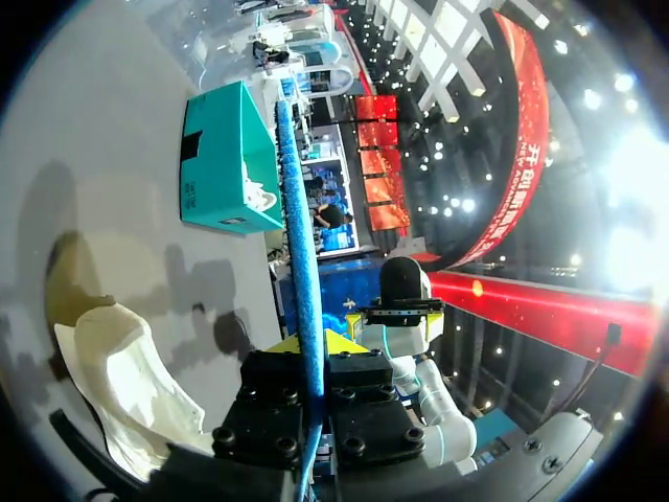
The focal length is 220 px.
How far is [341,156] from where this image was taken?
21.809 feet

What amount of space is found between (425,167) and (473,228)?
2.526 metres

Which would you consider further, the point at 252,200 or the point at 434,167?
the point at 434,167

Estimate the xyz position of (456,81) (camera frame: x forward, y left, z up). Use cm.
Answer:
(358.5, -322.9, 424.2)

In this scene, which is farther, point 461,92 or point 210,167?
point 461,92

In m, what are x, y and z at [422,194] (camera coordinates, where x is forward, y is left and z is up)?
(6.356, -3.002, 1.775)

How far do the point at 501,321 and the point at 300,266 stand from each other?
498.9 centimetres

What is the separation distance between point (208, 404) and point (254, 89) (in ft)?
16.900

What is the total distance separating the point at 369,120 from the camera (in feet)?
21.092

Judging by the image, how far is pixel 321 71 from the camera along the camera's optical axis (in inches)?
163.04

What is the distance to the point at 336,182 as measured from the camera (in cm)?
683.5

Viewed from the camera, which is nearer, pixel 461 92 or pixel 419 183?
pixel 461 92

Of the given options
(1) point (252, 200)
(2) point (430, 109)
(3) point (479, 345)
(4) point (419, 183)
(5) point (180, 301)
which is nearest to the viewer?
(5) point (180, 301)

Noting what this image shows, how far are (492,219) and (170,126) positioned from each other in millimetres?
5100

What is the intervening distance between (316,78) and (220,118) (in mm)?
5685

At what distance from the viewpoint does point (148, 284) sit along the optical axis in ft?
0.799

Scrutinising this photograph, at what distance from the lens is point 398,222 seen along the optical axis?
22.636 feet

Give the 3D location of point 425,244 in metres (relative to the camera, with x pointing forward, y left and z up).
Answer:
(6.446, -3.081, 0.195)

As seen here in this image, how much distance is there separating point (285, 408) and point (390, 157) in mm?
7585

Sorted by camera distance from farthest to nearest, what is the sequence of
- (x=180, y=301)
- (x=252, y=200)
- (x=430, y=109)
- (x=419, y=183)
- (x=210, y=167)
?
(x=419, y=183) → (x=430, y=109) → (x=252, y=200) → (x=210, y=167) → (x=180, y=301)

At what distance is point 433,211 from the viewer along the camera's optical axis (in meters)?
5.928

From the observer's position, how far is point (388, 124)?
21.141 ft

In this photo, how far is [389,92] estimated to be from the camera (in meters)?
6.154
